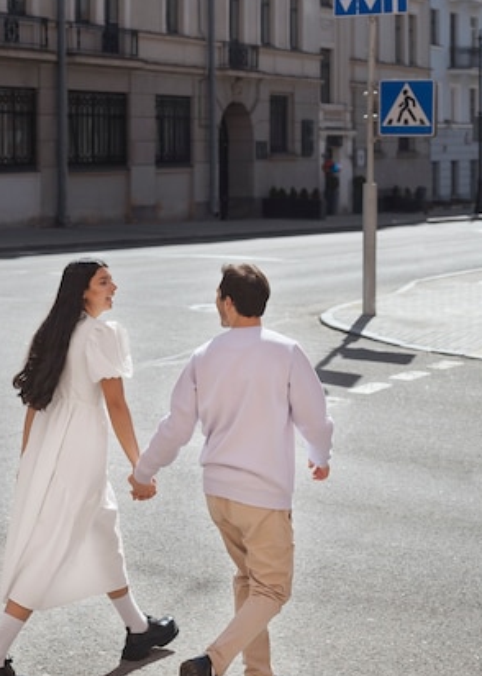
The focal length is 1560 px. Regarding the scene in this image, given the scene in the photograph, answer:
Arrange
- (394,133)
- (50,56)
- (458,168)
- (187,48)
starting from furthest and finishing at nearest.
(458,168)
(187,48)
(50,56)
(394,133)

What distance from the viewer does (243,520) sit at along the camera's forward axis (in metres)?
5.32

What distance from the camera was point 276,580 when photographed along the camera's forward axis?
5.32m

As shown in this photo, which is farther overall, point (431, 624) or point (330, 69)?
point (330, 69)

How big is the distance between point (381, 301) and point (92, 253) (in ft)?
38.0

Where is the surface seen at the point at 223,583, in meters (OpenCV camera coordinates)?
(-0.08, 1.09, 6.95)

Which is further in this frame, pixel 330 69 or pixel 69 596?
pixel 330 69

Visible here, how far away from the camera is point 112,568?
5.78m

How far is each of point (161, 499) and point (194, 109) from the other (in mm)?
36219

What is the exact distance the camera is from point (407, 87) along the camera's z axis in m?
17.3

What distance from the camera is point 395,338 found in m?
15.7

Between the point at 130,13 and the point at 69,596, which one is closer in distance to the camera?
the point at 69,596

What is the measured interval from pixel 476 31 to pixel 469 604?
6281 cm

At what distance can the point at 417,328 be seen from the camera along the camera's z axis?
16488mm

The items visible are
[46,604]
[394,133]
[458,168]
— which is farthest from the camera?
[458,168]

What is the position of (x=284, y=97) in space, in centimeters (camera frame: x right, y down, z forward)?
(138, -763, 4930)

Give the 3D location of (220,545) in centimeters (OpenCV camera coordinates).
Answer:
(-10, 101, 759)

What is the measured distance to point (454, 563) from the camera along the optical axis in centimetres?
730

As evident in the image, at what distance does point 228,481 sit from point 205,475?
0.51 feet

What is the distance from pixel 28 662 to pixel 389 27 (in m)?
54.0

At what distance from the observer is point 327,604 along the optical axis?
6626 mm

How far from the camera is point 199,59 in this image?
4401 centimetres

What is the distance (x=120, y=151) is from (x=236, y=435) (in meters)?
36.3
